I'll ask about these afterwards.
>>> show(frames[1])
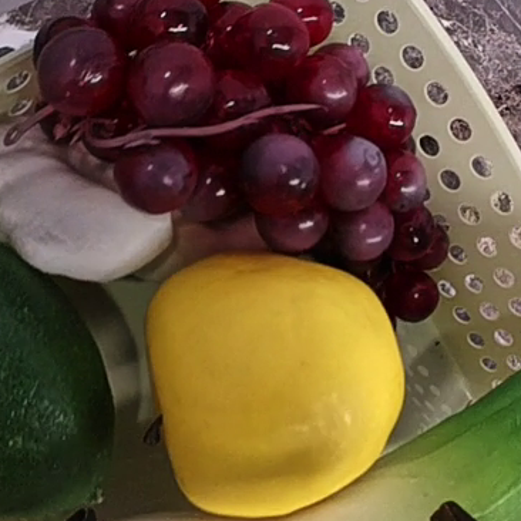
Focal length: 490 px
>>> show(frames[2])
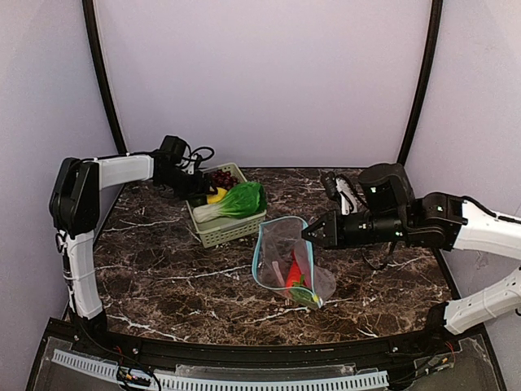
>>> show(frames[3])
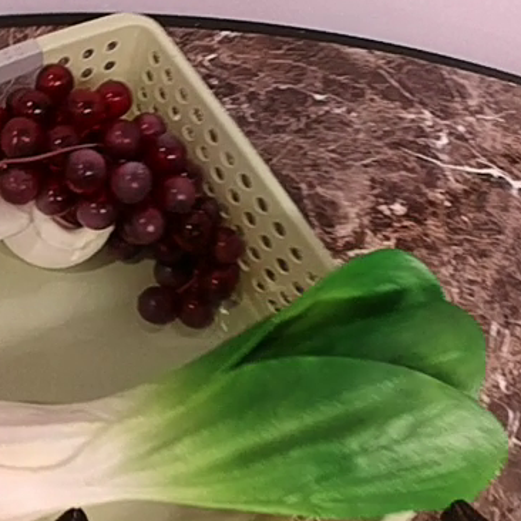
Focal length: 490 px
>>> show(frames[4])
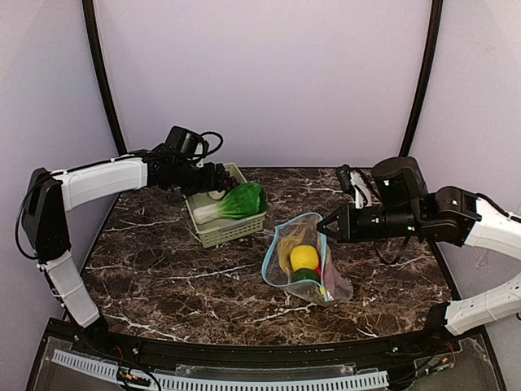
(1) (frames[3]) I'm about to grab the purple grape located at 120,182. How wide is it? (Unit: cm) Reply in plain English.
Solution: To fit around the purple grape located at 120,182, the fingers should spread 1.9 cm.
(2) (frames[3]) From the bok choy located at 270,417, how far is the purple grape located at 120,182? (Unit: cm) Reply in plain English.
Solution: The distance separating the bok choy located at 270,417 and the purple grape located at 120,182 is roughly 12.2 cm.
